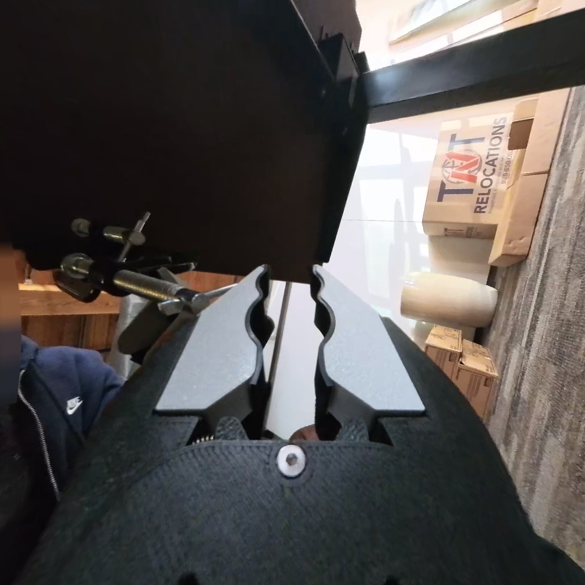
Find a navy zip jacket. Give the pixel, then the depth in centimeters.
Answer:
(63, 395), 36.1 centimeters

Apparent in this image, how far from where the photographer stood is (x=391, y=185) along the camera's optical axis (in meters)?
3.440

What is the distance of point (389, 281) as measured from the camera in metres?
3.406

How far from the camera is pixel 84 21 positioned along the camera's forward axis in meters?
0.241

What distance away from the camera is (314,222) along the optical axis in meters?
0.664

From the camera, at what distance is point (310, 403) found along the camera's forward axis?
13.091 ft

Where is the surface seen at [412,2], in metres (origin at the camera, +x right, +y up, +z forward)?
(1.622, 3.912, 3.312)

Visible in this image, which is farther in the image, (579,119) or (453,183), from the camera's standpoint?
(453,183)

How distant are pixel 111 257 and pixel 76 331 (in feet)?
8.394

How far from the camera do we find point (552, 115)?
59.11 inches

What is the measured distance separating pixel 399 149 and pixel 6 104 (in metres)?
4.048

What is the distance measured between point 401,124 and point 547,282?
3246 mm

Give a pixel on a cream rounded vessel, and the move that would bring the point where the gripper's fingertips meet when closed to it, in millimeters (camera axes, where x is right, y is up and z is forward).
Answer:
(449, 300), offset (1575, -99, 2306)

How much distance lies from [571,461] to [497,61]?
0.989 metres

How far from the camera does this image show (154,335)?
8.20 inches

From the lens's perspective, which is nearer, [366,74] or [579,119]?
[366,74]

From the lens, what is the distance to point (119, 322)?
6.679 feet

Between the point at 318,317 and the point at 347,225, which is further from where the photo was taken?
the point at 347,225

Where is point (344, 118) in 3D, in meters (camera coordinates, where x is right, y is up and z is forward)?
(0.134, 0.450, 0.633)
